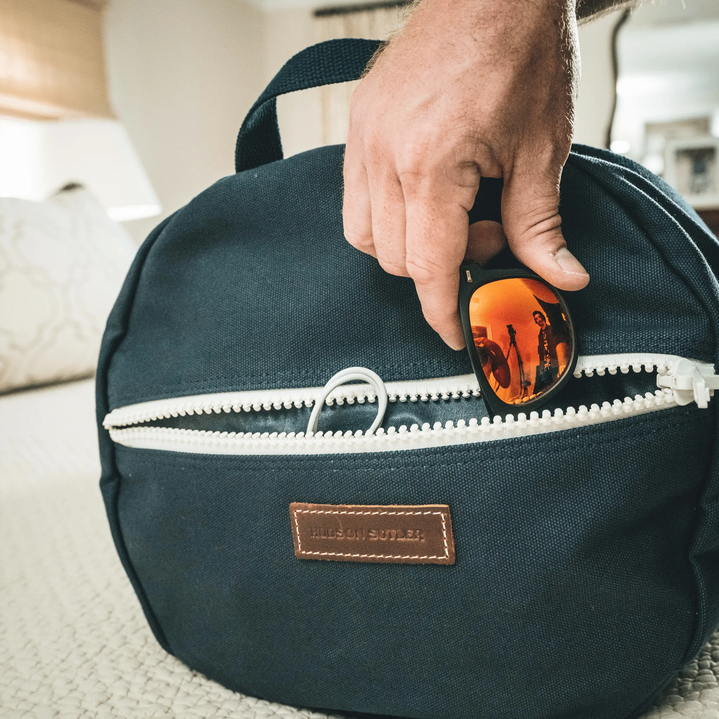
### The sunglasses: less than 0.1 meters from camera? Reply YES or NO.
NO

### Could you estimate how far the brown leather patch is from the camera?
0.367 meters

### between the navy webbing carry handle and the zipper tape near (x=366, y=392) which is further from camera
the navy webbing carry handle

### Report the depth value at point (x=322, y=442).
0.374 meters

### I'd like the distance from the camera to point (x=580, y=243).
0.362 meters

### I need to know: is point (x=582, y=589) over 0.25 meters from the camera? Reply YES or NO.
YES

